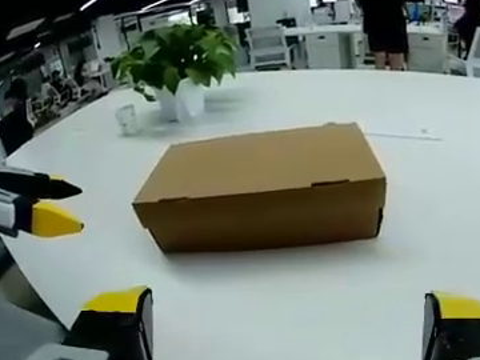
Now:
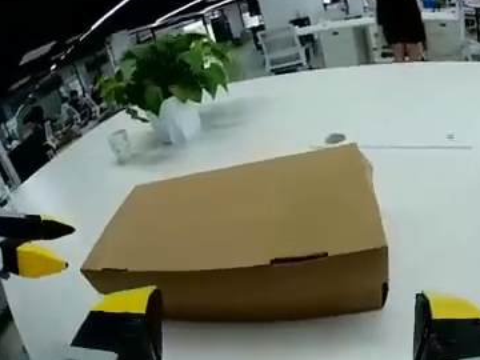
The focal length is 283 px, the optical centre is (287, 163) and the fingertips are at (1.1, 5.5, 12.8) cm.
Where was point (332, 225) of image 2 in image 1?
[346, 166]
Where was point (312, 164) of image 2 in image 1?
[324, 133]
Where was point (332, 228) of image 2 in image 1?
[347, 168]
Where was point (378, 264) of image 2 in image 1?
[376, 193]
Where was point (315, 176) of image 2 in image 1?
[329, 139]
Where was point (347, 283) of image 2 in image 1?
[352, 208]
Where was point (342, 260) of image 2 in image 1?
[353, 187]
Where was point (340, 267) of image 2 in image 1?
[353, 192]
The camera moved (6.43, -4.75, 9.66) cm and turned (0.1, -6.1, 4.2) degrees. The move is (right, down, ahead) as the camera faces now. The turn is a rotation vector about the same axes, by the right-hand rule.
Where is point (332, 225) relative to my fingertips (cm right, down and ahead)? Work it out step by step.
In image 1: (346, 166)
Lens distortion: small
Without the rotation = (346, 166) rotated by (-0.1, 6.1, -4.2) degrees = (378, 161)
Disparity in y = 161 - 225 = -64 px
Pixels from centre = 161 - 163 = -2 px
Depth = (focal length · move down - pixels from centre · move ahead) / disparity = (283 · (-4.75) - (-2) · 9.66) / (-64) = (-1344.25 - (-19.32)) / (-64) = -1324.93 / (-64) = 20.7 cm
Right of the camera ≈ 3.4 cm
Down from the camera ≈ 4.6 cm
Offset = (right, down, depth) - fingertips = (3.4, 4.6, 20.7) - (1.1, 5.5, 12.8) = (2.3, -0.9, 7.9) cm
Between the fingers? no
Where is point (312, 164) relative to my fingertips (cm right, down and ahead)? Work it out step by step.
In image 1: (324, 133)
Lens distortion: small
Without the rotation = (324, 133) rotated by (-0.1, 6.1, -4.2) degrees = (353, 129)
Disparity in x = 353 - 312 = 41 px
Pixels from centre = 353 - 287 = 66 px
Depth = (focal length · move right - pixels from centre · move ahead) / disparity = (283 · 6.43 - 66 · 9.66) / 41 = (1819.69 - 637.56) / 41 = 1182.13 / 41 = 28.8 cm
Right of the camera = (x - centre x) · depth / focal length = (312 - 287) · 28.8 / 283 = 2.5 cm
Down from the camera = (y - centre y) · depth / focal length = (164 - 163) · 28.8 / 283 = 0.1 cm
Offset = (right, down, depth) - fingertips = (2.5, 0.1, 28.8) - (1.1, 5.5, 12.8) = (1.4, -5.4, 16.0) cm
Between the fingers? no
